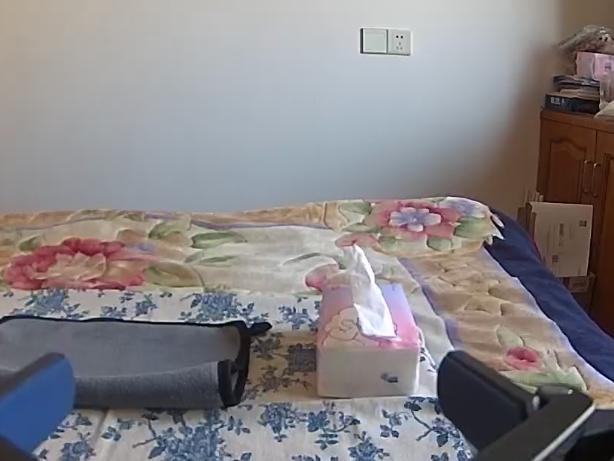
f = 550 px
gripper aperture needed for the tissue box?
[a] 0.05m
[b] 0.09m
Answer:
[b] 0.09m
quick check: the tissue box or the towel closer to cam?
[a] the towel
[b] the tissue box
Answer:
[b] the tissue box
Compute the norm of the vector from the towel at (121,356) to the tissue box at (366,345).
[a] 0.23m
[b] 0.11m
[c] 0.51m
Answer:
[a] 0.23m
